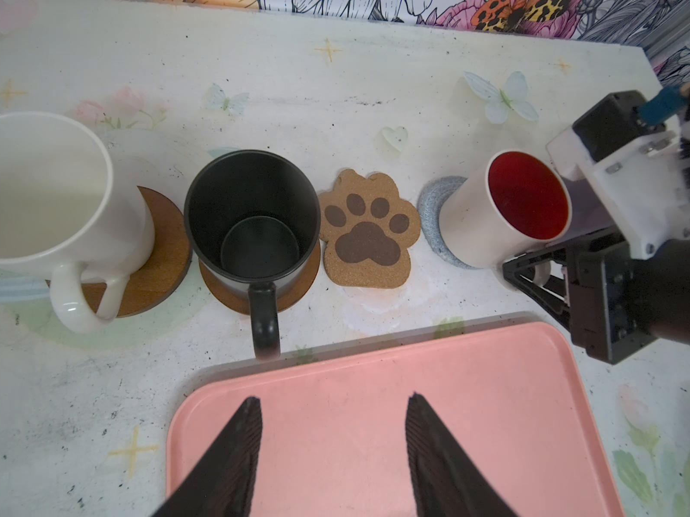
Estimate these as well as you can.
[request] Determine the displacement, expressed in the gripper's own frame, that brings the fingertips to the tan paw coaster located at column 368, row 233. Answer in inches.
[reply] right by 1.3 inches, then down by 1.2 inches, then forward by 8.3 inches
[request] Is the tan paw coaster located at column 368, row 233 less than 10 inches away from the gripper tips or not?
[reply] yes
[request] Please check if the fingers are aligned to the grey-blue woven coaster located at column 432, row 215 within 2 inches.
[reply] no
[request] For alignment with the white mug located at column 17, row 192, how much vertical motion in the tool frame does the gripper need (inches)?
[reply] up by 1.5 inches
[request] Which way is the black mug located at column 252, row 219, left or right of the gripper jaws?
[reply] left
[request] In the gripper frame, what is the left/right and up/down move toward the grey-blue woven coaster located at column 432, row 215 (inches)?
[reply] right by 4.1 inches, then down by 0.9 inches
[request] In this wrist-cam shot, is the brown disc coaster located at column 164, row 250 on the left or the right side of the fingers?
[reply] left
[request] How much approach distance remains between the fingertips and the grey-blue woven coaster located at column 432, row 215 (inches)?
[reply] roughly 9.3 inches
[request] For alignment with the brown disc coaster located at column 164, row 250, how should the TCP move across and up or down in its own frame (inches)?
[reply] left by 5.8 inches, then down by 1.0 inches
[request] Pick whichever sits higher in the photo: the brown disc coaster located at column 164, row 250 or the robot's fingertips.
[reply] the brown disc coaster located at column 164, row 250
